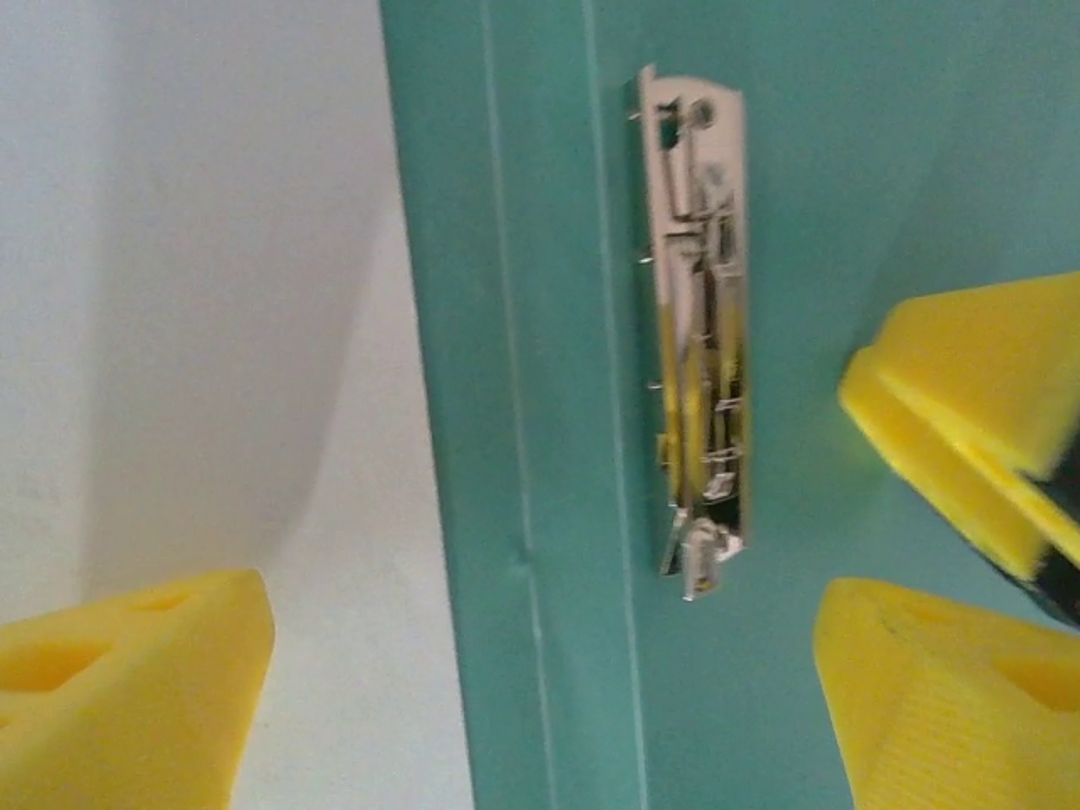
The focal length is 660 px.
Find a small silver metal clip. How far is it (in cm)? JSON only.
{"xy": [701, 338], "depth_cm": 12.4}
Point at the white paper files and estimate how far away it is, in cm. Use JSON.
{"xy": [203, 338], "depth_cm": 8.8}
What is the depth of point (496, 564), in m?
0.116
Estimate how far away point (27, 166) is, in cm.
7.7
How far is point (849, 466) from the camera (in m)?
0.167
